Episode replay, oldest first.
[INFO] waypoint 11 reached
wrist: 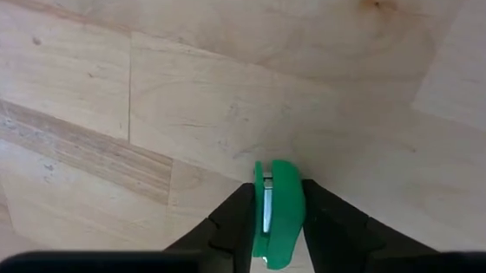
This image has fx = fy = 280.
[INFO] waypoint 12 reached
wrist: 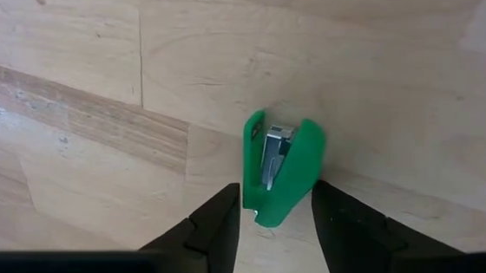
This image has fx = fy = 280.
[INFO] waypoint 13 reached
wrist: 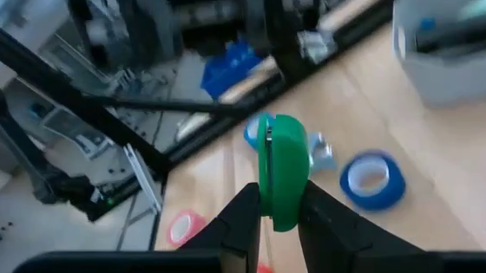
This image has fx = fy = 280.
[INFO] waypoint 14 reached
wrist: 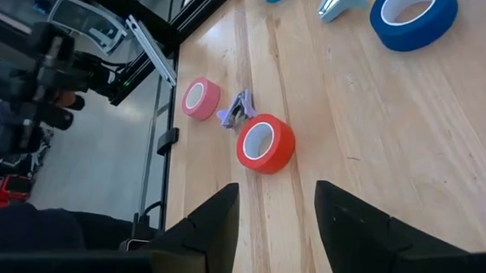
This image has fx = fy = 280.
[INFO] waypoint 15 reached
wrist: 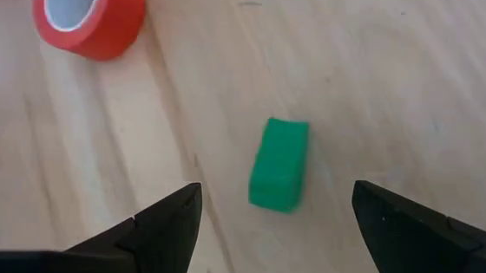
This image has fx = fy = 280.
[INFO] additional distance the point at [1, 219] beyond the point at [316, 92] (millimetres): 86
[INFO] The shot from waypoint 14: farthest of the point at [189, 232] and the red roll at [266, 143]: red roll at [266, 143]
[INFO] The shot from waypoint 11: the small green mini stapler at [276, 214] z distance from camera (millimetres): 89
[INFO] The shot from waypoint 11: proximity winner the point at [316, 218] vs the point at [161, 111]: point at [316, 218]
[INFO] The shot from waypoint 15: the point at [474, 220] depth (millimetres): 99
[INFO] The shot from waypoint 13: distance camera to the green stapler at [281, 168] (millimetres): 91
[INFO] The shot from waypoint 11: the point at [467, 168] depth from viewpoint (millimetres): 84
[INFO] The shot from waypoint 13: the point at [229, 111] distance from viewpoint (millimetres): 564
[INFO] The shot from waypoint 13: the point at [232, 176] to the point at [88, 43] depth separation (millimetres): 274
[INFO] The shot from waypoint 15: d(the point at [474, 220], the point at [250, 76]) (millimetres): 108
